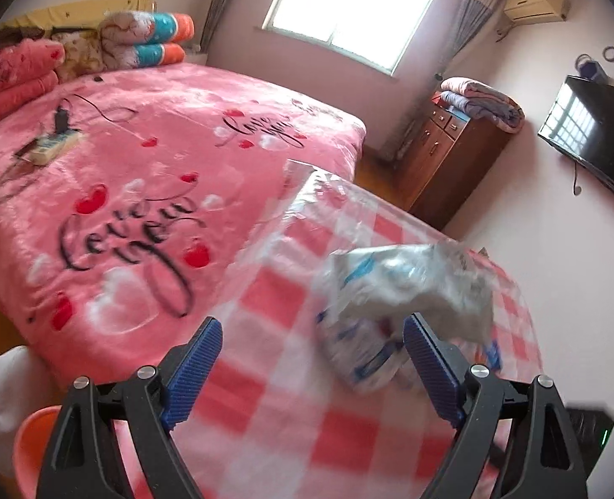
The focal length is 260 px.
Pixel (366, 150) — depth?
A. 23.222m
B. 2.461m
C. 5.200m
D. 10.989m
B
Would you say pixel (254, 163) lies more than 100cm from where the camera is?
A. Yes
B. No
B
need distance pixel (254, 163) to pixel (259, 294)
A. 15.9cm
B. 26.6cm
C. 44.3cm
C
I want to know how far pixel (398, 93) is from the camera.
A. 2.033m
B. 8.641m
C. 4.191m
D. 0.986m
A
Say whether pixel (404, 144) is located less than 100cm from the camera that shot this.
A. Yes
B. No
B
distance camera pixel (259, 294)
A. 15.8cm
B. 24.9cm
B
